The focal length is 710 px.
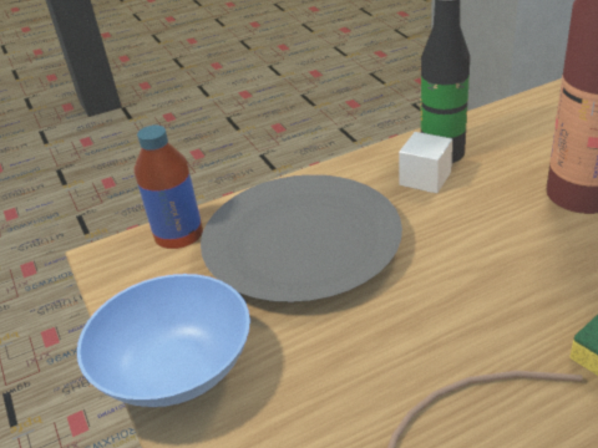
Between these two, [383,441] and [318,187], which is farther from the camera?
[318,187]

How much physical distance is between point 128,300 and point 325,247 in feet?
0.735

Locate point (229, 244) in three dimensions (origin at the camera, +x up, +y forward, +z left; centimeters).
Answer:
(-2.4, 82.0, 7.9)

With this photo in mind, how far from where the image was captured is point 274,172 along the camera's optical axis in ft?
8.627

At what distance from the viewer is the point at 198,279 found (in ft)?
2.367

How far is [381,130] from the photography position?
2796 millimetres

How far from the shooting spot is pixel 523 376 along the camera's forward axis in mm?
633

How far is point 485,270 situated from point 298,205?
24.5cm

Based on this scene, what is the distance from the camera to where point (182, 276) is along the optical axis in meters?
0.725

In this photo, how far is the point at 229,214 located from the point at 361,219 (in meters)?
0.158

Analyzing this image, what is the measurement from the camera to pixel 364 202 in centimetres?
85.2

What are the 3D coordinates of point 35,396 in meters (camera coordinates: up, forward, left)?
(-0.451, 1.902, 0.685)

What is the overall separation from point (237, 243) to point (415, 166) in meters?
0.237

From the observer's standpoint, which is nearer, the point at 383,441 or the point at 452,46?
the point at 383,441

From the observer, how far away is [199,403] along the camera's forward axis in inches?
25.84

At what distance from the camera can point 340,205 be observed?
862 millimetres

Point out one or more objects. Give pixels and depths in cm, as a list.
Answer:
- plate [302,238]: 82.6 cm
- bottle [166,191]: 79.1 cm
